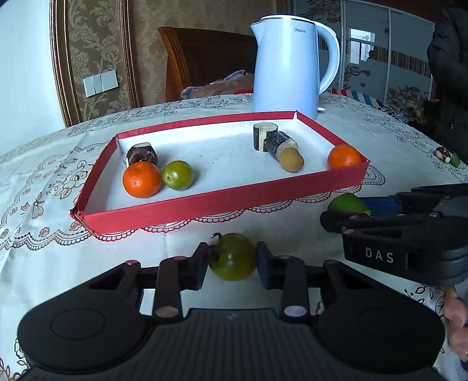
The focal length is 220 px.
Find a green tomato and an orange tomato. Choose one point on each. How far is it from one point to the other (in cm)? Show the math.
Green tomato: at (177, 175), depth ≈ 22.3 cm
Orange tomato: at (142, 180), depth ≈ 21.4 cm
Difference in the image plane ≈ 3.7 cm
Depth difference = 22.3 - 21.4 = 0.9 cm
Distance = sqrt(difference in the image plane^2 + depth difference^2) = sqrt(3.7^2 + 0.9^2) = 3.8 cm
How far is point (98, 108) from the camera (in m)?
0.813
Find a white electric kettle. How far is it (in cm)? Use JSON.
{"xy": [286, 80], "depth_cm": 38.8}
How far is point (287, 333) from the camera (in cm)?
5.0
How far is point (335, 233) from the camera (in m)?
0.183
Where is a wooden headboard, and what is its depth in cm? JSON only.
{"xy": [202, 57], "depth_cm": 119.2}
